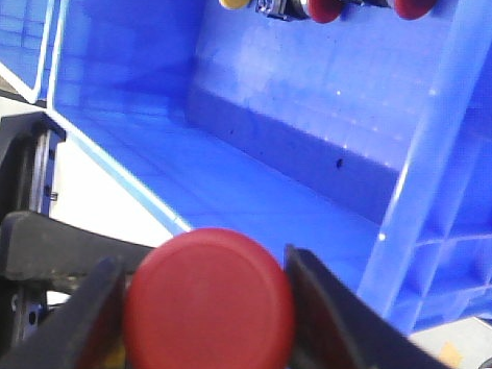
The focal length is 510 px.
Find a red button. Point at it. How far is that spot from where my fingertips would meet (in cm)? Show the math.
Where the fingertips would meet: at (206, 291), depth ≈ 11.7 cm
Red button: at (210, 309), depth ≈ 9.9 cm
Ahead = object depth - fingertip depth = 9.9 - 11.7 = -1.8 cm
Right of the fingertips ≈ 0.1 cm
Down from the fingertips ≈ -0.2 cm
Distance = √(ahead² + right² + down²) = √((-1.8)² + 0.1² + (-0.2)²) = 1.8 cm
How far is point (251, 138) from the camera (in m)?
0.514
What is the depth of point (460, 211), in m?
0.208
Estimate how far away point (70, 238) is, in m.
0.173
